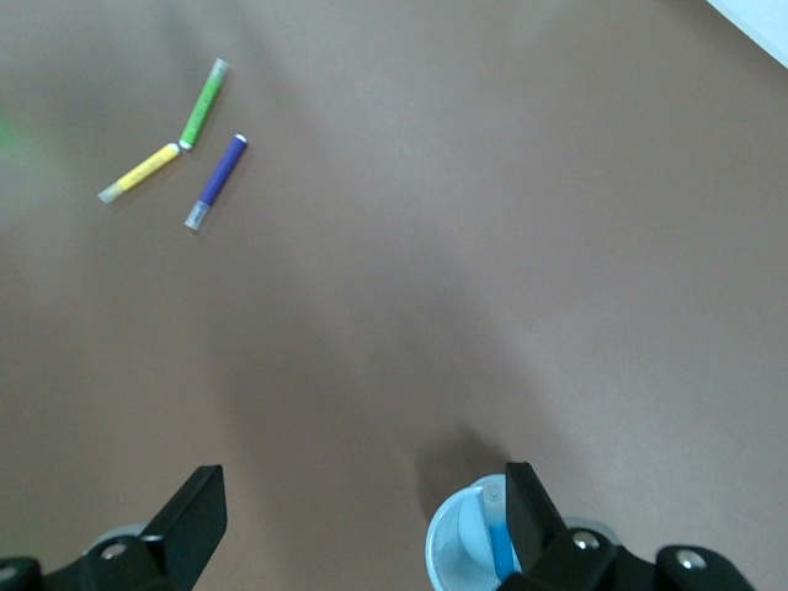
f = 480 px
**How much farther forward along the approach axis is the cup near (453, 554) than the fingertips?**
7.3 inches

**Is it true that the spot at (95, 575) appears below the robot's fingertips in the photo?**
yes

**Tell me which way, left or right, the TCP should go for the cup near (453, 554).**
right

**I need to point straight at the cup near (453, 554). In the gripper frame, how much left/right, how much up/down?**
right: 2.2 inches and down: 6.4 inches

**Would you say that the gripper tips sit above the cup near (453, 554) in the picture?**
yes

